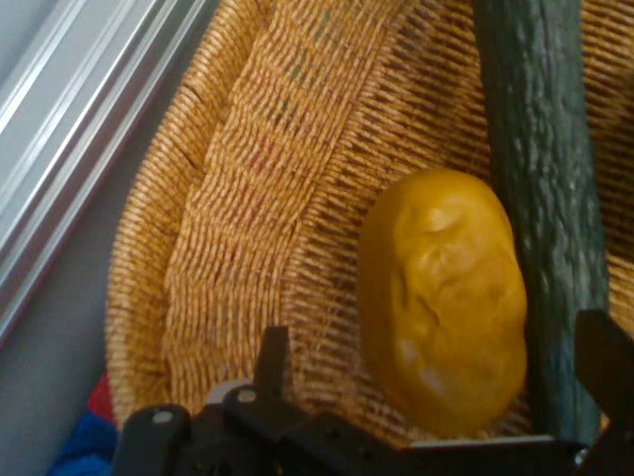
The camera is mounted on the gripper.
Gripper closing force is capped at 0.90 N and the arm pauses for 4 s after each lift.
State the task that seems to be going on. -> Picking or placing vegetables
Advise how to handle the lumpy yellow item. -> Grip its sides gently
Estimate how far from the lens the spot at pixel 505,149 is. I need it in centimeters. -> 23.4
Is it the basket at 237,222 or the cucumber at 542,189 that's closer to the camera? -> cucumber
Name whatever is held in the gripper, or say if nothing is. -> Nothing appears to be held
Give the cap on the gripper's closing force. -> The closing force is capped at 0.90 N.
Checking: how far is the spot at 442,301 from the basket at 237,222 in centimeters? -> 9.7
